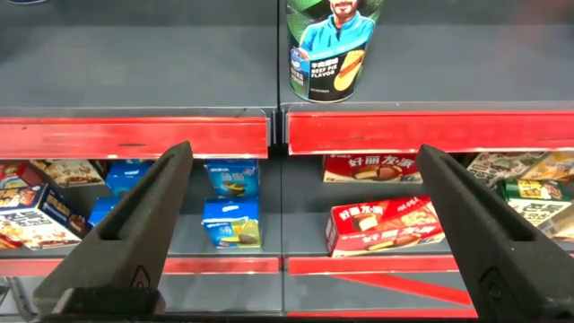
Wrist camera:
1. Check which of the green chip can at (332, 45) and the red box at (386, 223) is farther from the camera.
red box
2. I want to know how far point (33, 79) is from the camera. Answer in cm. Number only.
28.5
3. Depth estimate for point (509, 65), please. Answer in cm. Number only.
31.3
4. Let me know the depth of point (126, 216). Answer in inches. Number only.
3.3
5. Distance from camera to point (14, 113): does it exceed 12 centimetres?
Yep
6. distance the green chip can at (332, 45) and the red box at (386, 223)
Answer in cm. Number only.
40.6
